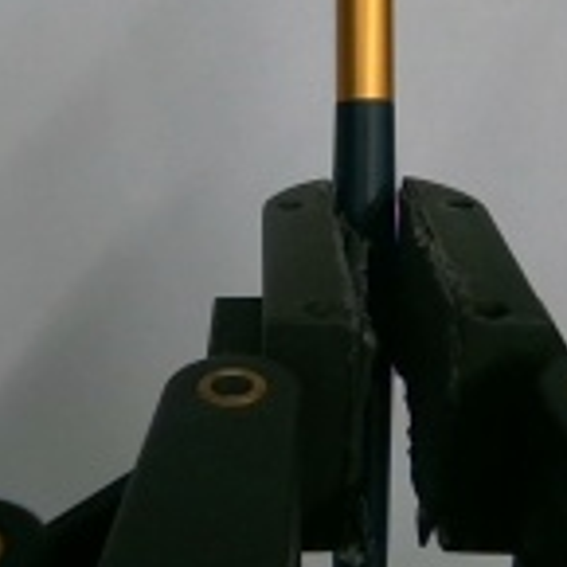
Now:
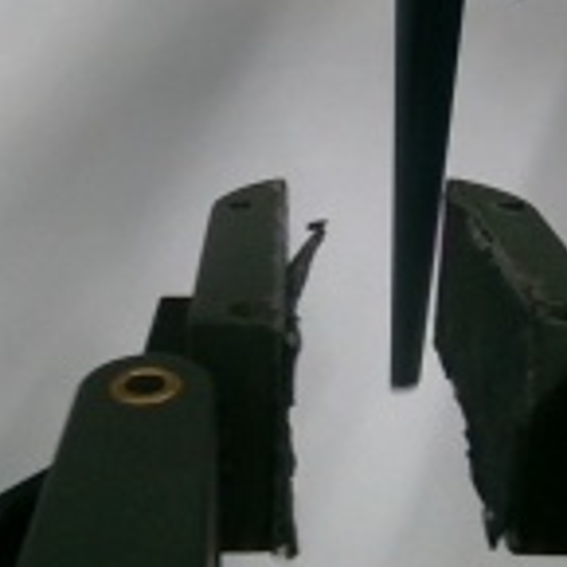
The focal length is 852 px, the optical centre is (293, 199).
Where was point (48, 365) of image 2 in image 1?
[256, 189]
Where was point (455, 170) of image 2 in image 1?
out of view
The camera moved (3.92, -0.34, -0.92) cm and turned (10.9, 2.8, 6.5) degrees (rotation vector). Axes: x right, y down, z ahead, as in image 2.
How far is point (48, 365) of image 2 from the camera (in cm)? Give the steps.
Match in image 1: (256, 189)
Lens distortion: small
Without the rotation = (256, 189) rotated by (-10.9, -2.8, -6.5) degrees = (222, 359)
Parallax in x = 222 − 48 = 174 px
Pixels from centre = 222 − 293 = -71 px
Depth = (focal length × move right − pixels from centre × move ahead) ÷ parallax = (852 × 3.92 − (-71) × (-0.92)) ÷ 174 = (3339.84 − 65.32) ÷ 174 = 3274.52 ÷ 174 = 18.8 cm
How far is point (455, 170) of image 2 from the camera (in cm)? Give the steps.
Match in image 1: out of view, so can't triangulate
Estimated depth ≈ 23.2 cm
